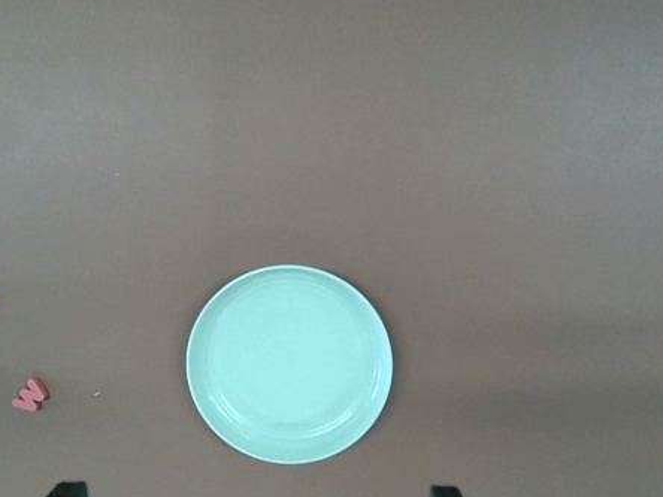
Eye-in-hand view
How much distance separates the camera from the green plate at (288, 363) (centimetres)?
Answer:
Approx. 56.6 cm.
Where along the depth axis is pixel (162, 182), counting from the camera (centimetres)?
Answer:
Approx. 55.2 cm.
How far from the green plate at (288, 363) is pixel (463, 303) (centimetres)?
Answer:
Approx. 18.0 cm.
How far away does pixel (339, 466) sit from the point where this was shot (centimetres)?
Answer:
Approx. 58.1 cm.
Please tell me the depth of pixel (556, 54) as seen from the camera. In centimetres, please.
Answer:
Approx. 54.6 cm.
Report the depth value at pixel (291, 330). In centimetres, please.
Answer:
Approx. 56.2 cm.
